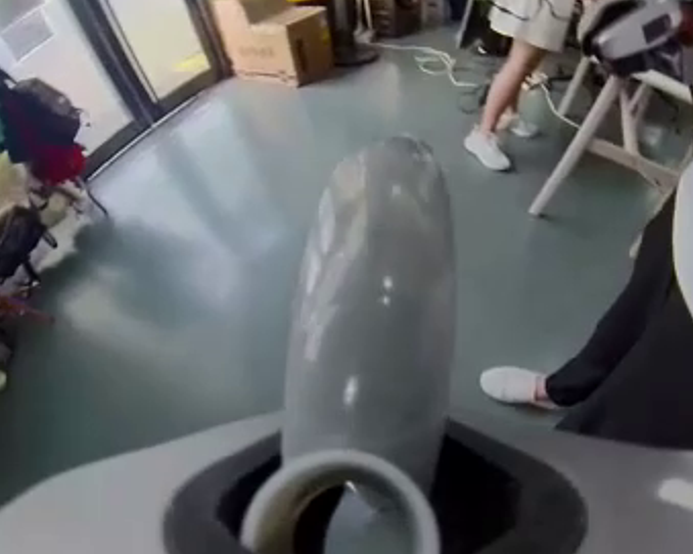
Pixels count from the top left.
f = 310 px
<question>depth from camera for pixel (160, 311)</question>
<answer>around 1.20 meters</answer>
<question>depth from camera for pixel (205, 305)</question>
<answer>around 1.19 meters</answer>
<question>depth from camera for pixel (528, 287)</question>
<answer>around 1.04 meters</answer>
